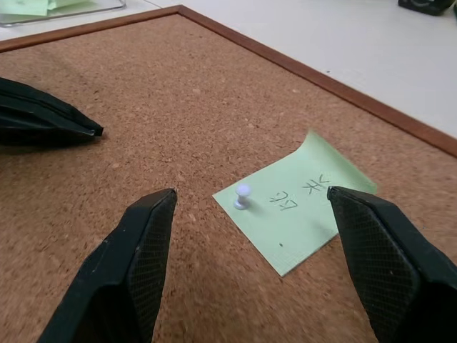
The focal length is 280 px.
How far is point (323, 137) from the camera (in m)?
0.177
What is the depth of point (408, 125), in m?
0.188
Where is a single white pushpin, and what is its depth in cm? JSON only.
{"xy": [242, 195], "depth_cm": 12.7}
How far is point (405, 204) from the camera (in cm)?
14.2
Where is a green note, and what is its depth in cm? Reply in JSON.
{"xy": [296, 207], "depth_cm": 13.6}
